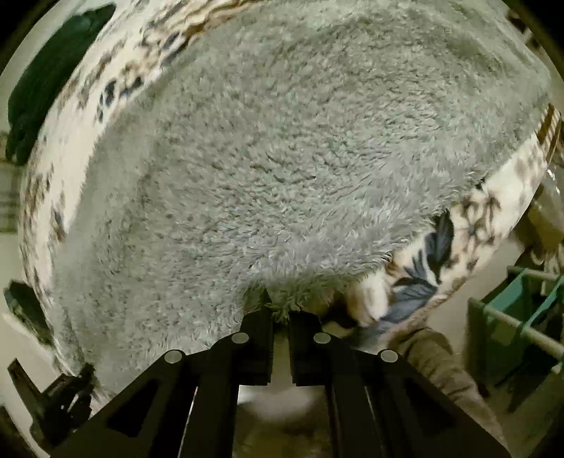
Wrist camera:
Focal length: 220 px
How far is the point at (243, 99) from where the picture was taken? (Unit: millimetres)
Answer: 102
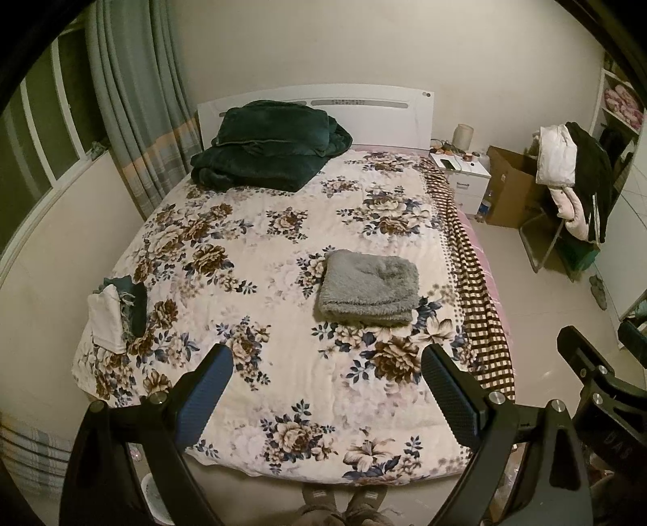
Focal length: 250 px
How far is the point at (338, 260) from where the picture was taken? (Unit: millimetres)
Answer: 831
